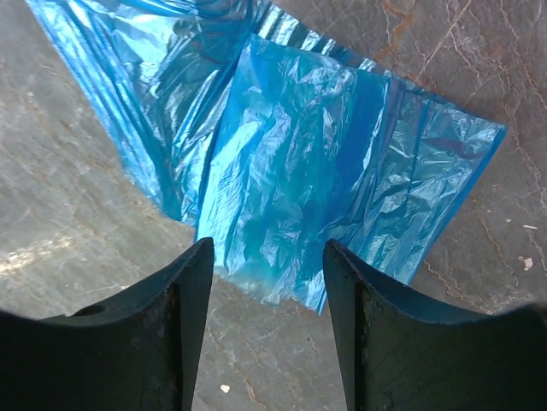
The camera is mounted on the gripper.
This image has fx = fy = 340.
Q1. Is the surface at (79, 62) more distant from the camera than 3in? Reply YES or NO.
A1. YES.

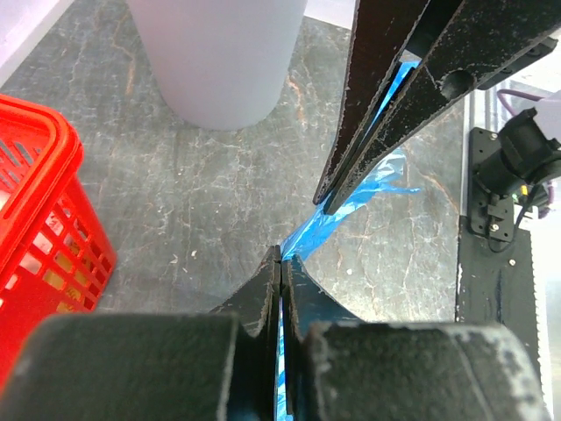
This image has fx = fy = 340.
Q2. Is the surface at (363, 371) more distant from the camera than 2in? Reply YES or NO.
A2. NO.

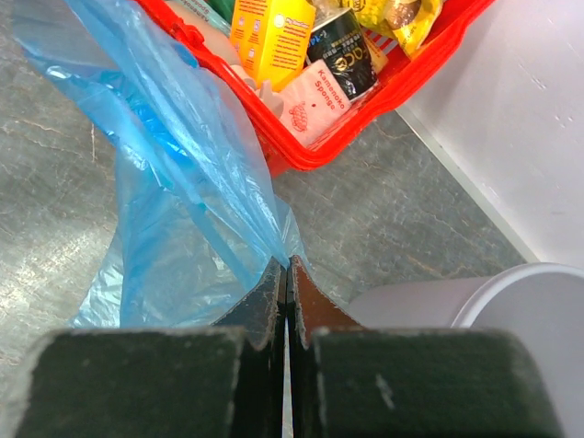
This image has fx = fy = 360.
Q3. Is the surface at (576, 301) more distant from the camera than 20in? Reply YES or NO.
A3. NO.

